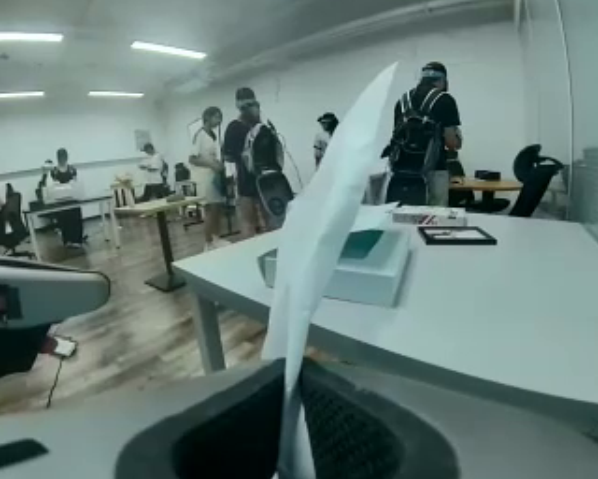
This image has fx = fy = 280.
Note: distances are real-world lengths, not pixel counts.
A straight line from the spot at (64, 369) to the spot at (498, 113) would be 4.43 m long.
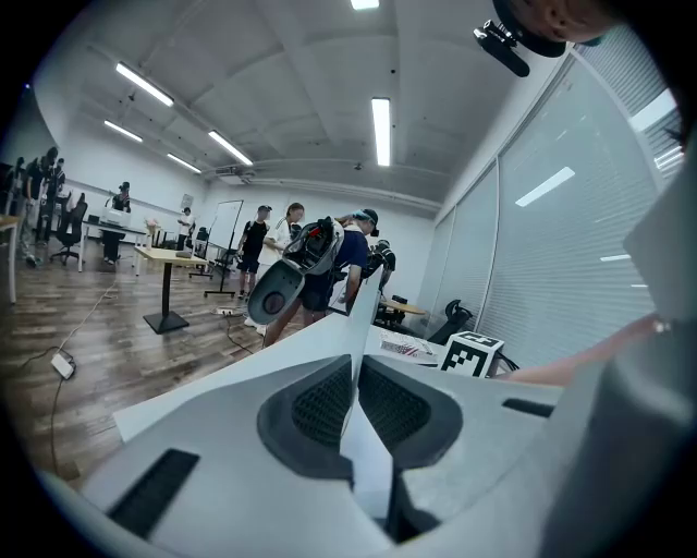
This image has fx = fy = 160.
A straight line from the spot at (447, 239) to the spot at (241, 308) would be 3.28 m long.
